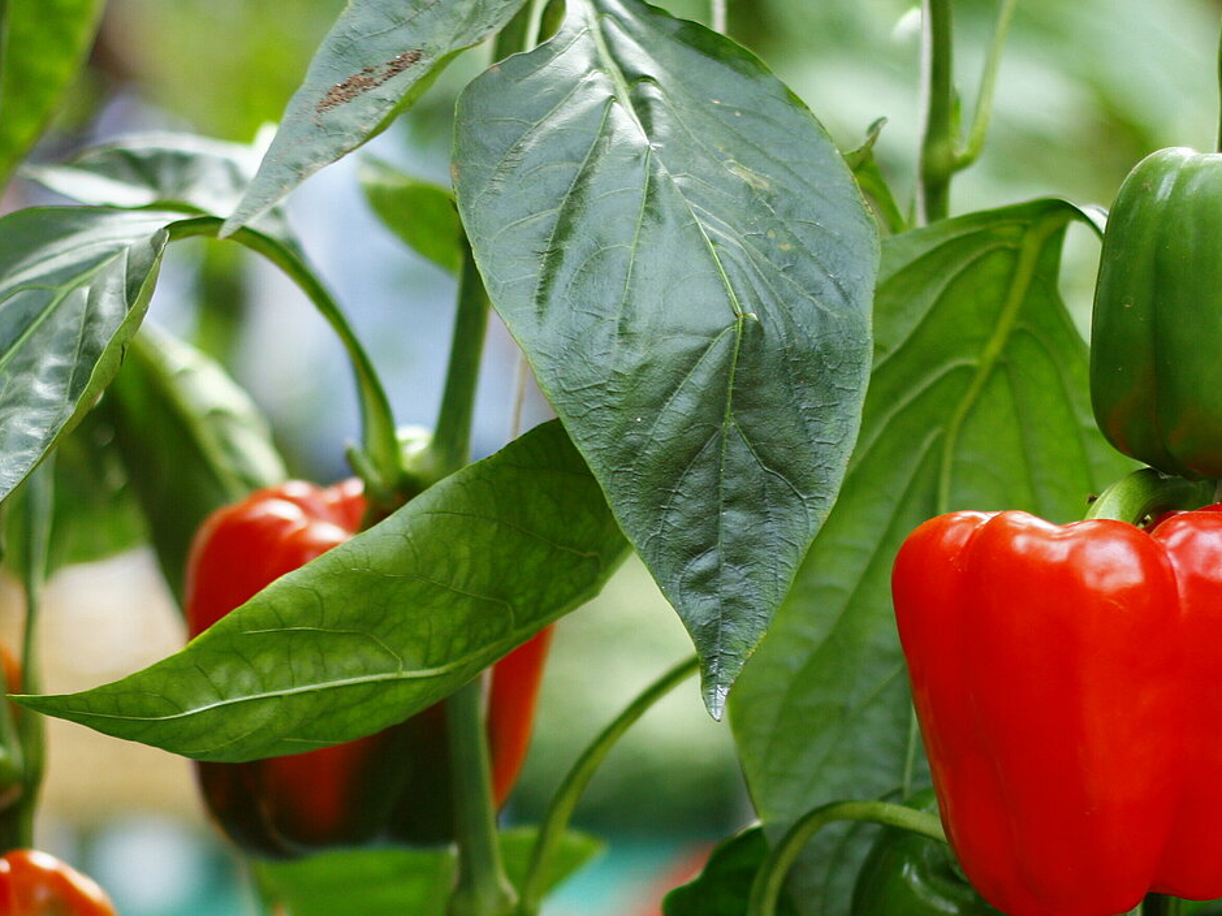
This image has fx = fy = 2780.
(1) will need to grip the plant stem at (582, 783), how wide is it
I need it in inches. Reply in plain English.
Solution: Edge to edge, the plant stem at (582, 783) spans 0.2 in.
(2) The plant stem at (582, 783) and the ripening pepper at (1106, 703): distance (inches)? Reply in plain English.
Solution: distance from the plant stem at (582, 783) to the ripening pepper at (1106, 703) is roughly 7.1 in
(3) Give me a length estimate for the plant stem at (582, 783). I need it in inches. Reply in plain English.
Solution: Based on the photo, the length of the plant stem at (582, 783) is estimated at 2.8 in.
